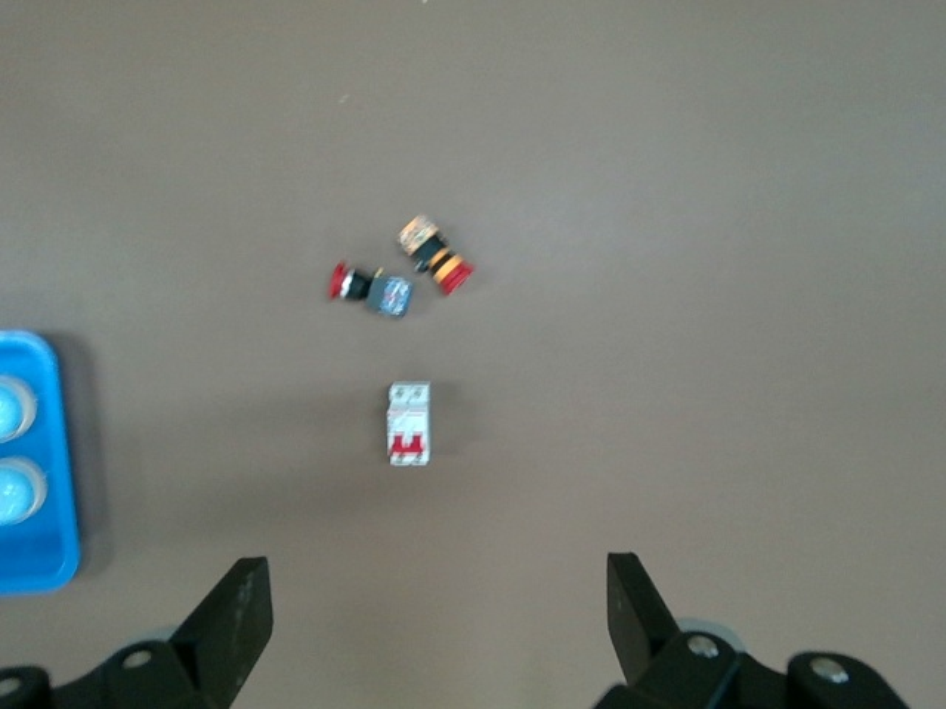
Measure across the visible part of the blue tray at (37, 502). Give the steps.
True span ≈ 25.7 cm
Edge pixels: (39, 338), (39, 591)
Span in the image = 591 - 338 = 253 px
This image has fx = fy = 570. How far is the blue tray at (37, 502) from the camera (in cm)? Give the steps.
Distance = focal length × true span / span in the image = 570 × 25.7 / 253 = 57.9 cm
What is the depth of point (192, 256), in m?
0.576
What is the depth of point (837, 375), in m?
0.610
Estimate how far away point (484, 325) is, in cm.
59.3
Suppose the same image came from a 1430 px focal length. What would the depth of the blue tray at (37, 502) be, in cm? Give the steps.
Distance = focal length × true span / span in the image = 1430 × 25.7 / 253 = 145.3 cm
